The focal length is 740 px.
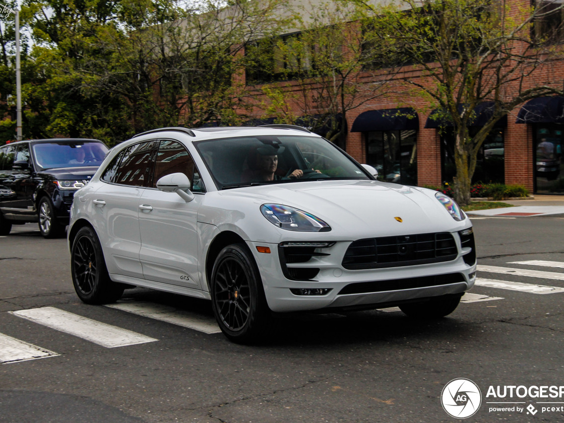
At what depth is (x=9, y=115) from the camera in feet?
140

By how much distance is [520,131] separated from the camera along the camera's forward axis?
27.9 metres

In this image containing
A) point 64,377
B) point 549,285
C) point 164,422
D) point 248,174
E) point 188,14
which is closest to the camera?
point 164,422

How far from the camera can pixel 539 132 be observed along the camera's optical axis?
90.8 feet

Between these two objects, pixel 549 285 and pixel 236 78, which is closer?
pixel 549 285

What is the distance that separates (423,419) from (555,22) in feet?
79.8

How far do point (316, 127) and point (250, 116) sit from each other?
2570 millimetres

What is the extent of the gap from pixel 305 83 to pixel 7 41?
63.1 feet

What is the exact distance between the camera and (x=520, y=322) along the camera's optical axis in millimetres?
6280

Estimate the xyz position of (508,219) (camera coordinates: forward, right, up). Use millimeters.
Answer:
(18732, 5735, -201)

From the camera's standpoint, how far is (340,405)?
413 cm

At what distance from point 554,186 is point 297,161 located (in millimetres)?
23117

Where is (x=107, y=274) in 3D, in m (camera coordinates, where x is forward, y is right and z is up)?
(7.50, -1.78, -0.65)

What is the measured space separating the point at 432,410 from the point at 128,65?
23909 mm

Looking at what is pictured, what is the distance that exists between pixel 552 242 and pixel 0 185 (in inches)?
487

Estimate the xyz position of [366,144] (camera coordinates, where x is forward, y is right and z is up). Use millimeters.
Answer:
(33958, 3903, 3104)

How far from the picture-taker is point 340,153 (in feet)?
23.5

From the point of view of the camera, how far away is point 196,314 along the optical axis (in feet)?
22.8

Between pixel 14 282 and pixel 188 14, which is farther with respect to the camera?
pixel 188 14

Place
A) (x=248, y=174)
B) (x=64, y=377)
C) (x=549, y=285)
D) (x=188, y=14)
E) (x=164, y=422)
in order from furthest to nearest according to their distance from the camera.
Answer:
(x=188, y=14)
(x=549, y=285)
(x=248, y=174)
(x=64, y=377)
(x=164, y=422)

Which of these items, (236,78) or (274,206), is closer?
(274,206)

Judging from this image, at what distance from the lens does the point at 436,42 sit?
2210 centimetres

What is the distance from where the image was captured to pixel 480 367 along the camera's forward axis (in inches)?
190
